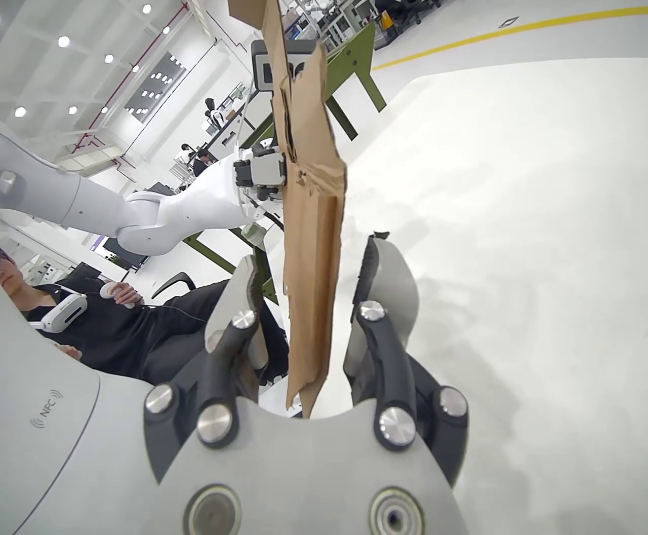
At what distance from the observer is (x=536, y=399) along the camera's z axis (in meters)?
0.165

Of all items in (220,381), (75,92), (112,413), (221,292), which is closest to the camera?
(220,381)

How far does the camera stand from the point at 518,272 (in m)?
0.218

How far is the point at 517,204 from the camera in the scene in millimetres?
251

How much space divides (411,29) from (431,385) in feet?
16.311

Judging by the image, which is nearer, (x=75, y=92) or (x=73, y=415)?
(x=73, y=415)

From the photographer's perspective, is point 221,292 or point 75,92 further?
point 75,92

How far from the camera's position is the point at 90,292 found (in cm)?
89.0

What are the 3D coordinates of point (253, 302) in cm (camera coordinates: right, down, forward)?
(-2.3, 1.7, 9.7)

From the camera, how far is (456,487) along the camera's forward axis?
17.0cm

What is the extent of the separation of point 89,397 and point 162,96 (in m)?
7.310

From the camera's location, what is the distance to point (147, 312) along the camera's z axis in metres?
0.943

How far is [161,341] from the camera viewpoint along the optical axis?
0.862 metres

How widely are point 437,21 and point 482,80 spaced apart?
12.419ft

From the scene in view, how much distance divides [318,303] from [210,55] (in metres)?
7.312

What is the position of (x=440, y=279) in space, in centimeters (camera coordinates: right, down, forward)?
(14.8, 2.1, 27.2)

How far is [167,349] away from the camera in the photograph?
0.815 m
